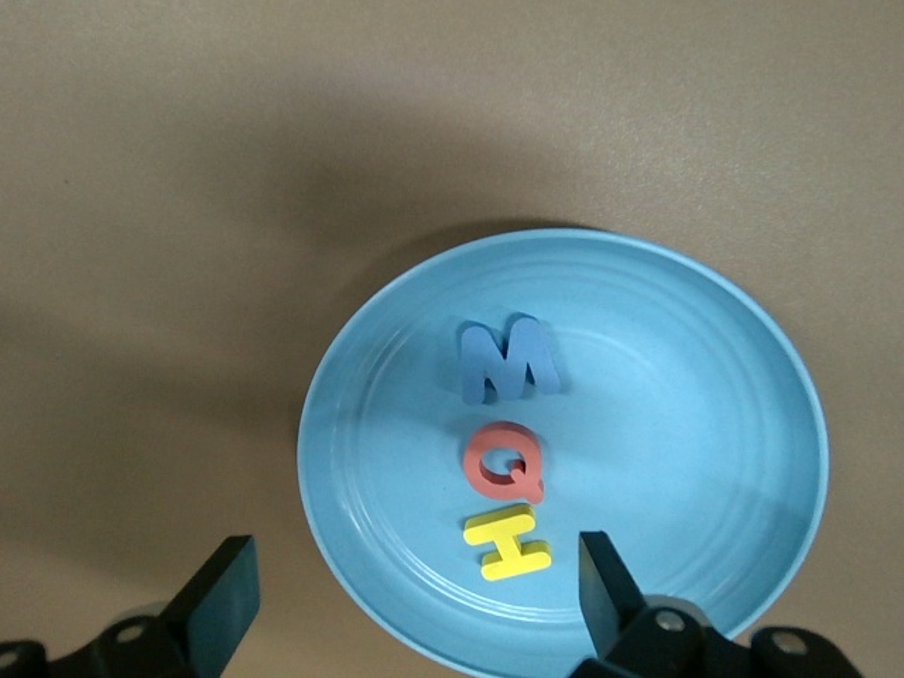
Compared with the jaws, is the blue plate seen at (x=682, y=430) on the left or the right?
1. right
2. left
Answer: 1
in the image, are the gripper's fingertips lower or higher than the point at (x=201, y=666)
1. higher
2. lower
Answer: 1
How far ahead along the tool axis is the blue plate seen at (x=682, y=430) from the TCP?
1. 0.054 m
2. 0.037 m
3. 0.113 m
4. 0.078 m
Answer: 1
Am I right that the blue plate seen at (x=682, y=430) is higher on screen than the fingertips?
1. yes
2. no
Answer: 1
